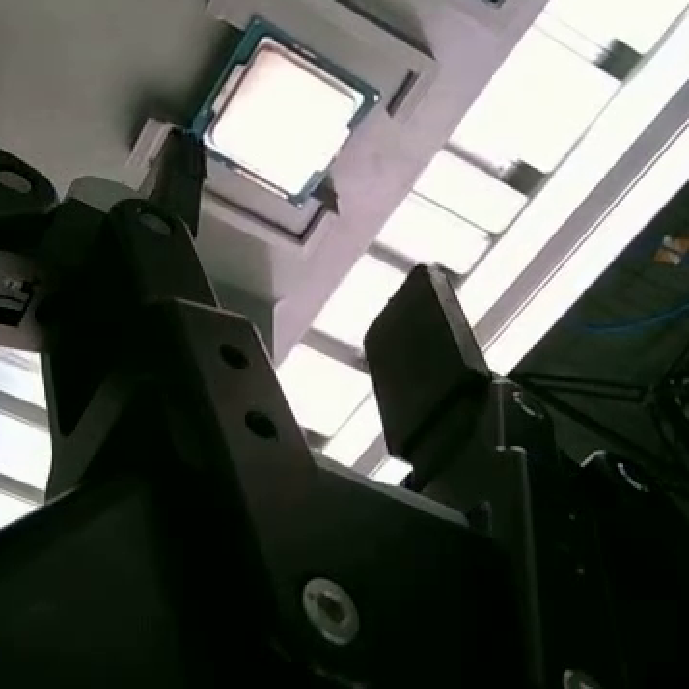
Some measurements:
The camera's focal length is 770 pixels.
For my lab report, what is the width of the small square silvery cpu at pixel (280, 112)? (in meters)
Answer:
Around 0.035 meters across.
